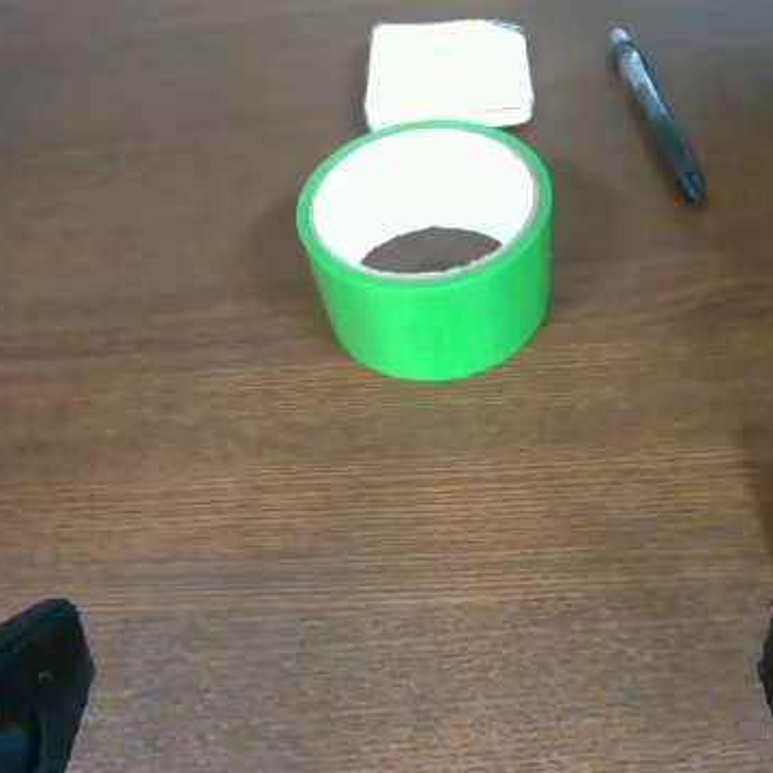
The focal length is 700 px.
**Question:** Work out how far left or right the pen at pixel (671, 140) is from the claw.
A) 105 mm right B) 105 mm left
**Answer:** A)

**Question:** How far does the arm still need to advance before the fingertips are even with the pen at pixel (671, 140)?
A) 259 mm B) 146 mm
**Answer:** A)

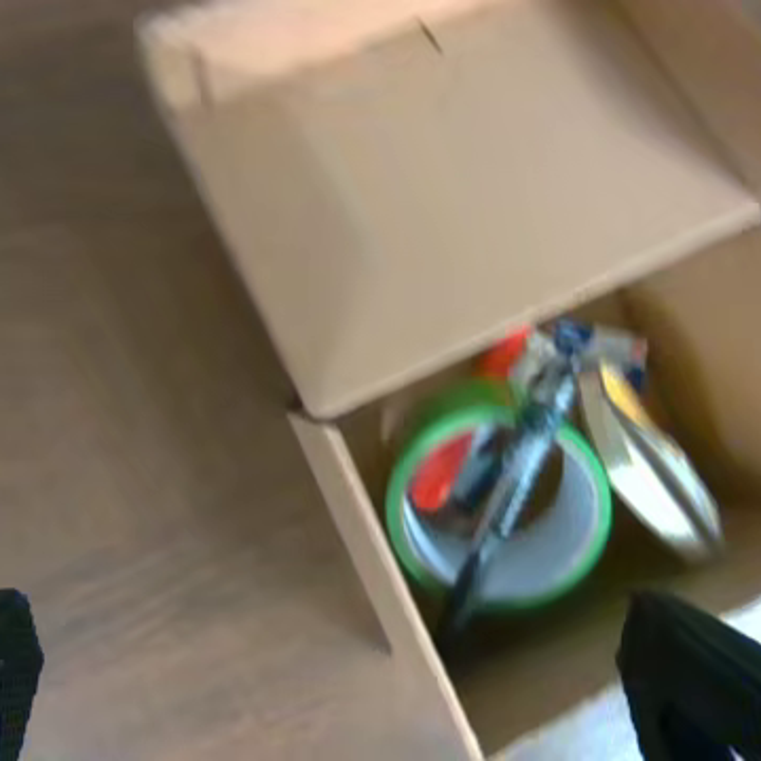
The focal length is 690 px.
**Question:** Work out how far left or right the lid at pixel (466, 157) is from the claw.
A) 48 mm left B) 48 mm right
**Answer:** B)

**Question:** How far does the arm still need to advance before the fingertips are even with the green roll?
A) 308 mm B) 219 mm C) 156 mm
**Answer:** C)

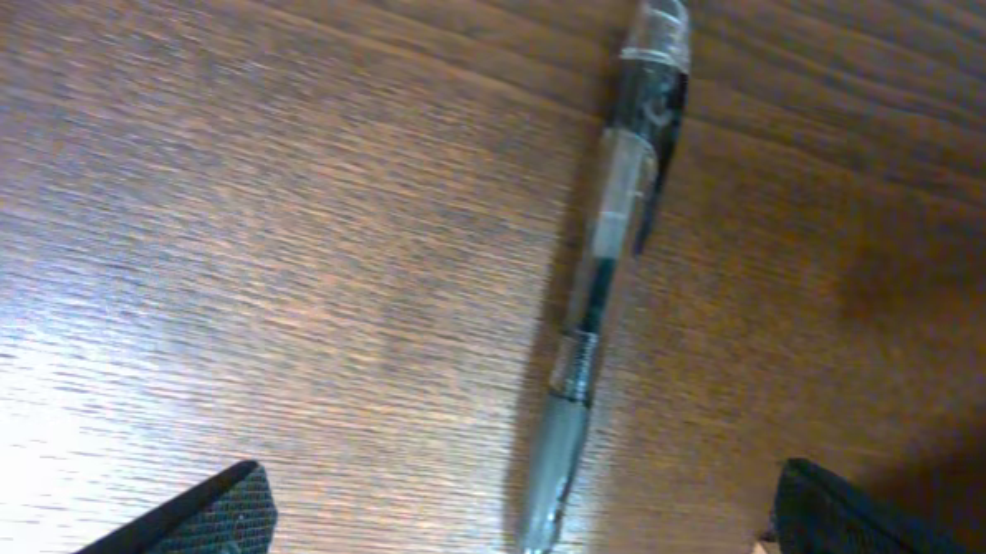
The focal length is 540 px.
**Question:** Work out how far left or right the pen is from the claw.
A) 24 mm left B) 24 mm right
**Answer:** B)

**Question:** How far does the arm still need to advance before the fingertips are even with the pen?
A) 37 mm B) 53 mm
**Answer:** A)

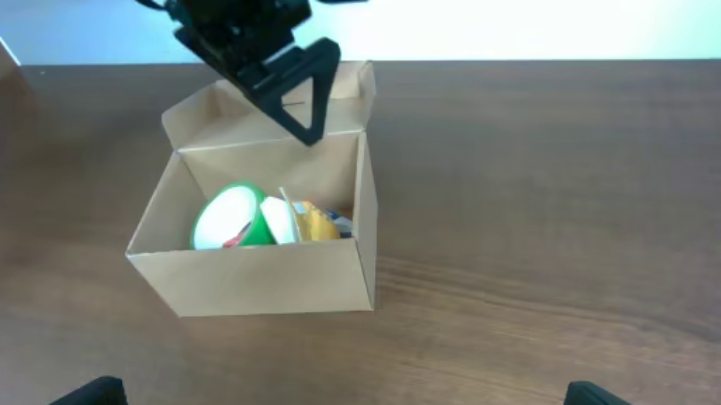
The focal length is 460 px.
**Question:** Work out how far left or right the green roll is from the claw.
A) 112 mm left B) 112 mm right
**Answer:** A)

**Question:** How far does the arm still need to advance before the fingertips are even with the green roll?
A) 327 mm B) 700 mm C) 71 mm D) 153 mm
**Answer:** A)

